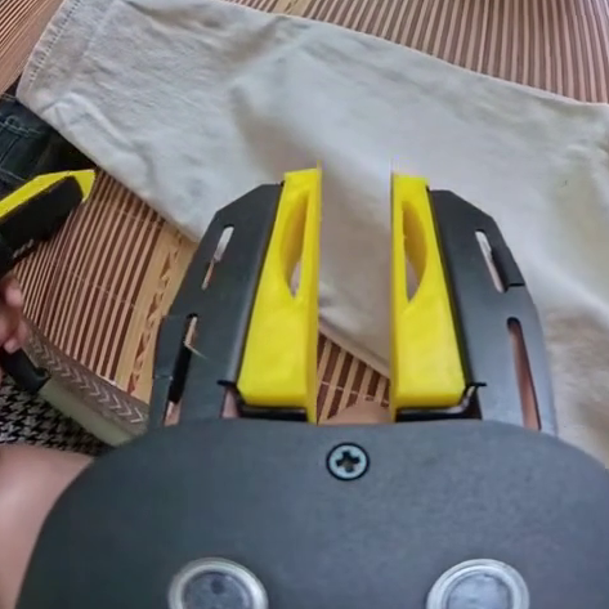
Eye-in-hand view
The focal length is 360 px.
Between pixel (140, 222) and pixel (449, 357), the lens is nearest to pixel (449, 357).
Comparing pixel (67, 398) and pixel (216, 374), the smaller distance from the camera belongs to pixel (216, 374).
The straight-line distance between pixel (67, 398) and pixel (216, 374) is 35 centimeters.
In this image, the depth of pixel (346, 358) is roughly 25 centimeters.
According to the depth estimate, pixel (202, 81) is 28 centimeters from the camera.
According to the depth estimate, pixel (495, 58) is 23 centimeters from the camera.
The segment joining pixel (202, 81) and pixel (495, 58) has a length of 27 centimeters.
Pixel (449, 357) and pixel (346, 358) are 18 centimeters apart.
